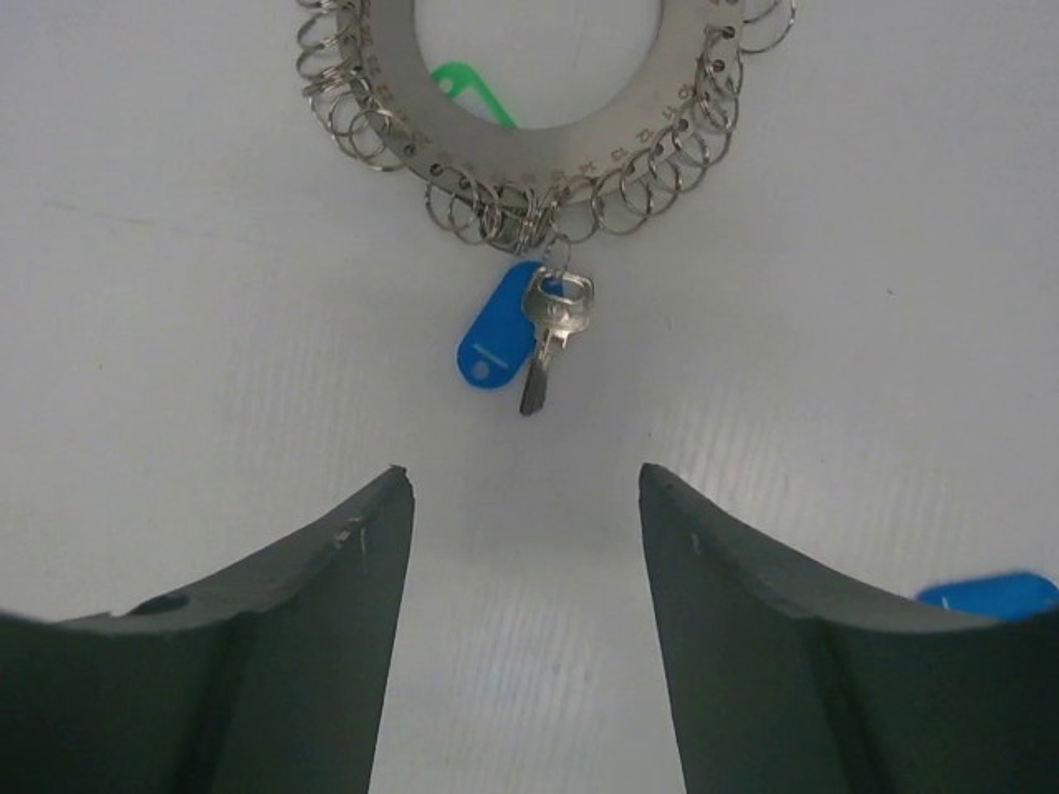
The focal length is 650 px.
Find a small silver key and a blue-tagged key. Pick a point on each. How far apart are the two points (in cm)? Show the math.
Small silver key: at (556, 305), depth ≈ 22.7 cm
Blue-tagged key: at (498, 343), depth ≈ 22.7 cm
Difference in the image plane ≈ 2.4 cm
Depth difference = 22.7 − 22.7 = 0.0 cm
Straight-line distance = √(difference in the image plane² + depth difference²) = √(2.4² + 0.0²) = 2.4 cm
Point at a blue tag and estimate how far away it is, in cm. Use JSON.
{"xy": [1010, 596], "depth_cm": 22.0}
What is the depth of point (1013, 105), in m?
0.214
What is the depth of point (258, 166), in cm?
23.4
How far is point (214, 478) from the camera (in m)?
0.242
